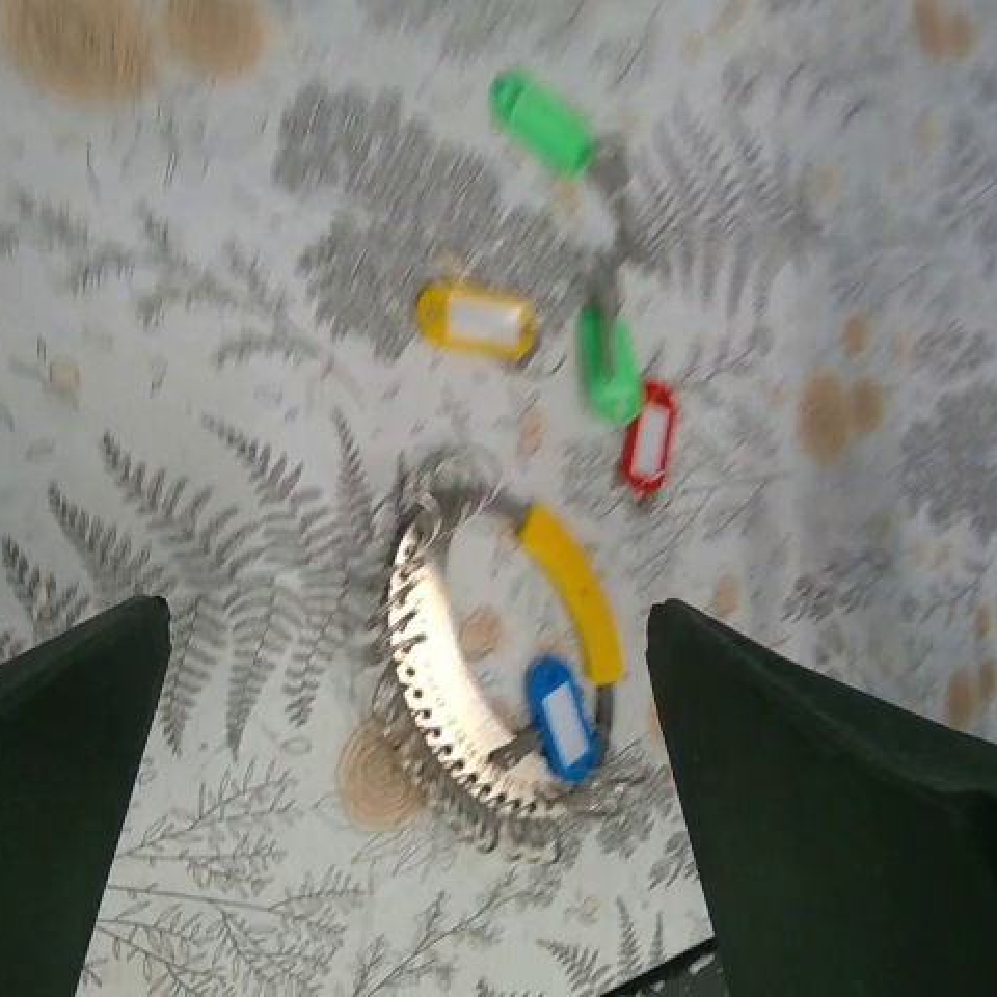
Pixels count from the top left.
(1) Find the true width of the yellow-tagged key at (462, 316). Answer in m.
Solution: Probably around 0.023 meters.
